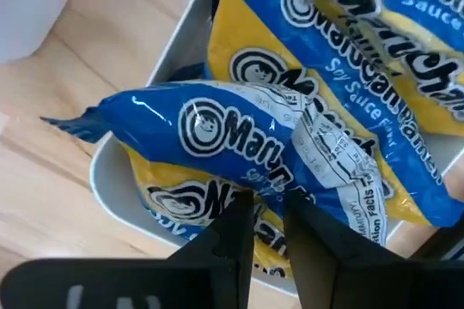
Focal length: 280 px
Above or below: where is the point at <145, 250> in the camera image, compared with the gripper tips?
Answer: Below.
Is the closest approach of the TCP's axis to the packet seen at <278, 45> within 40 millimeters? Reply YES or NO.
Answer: NO.
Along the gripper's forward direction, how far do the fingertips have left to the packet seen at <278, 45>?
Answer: Roughly 0.008 meters.
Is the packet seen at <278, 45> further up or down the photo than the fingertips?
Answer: Up.
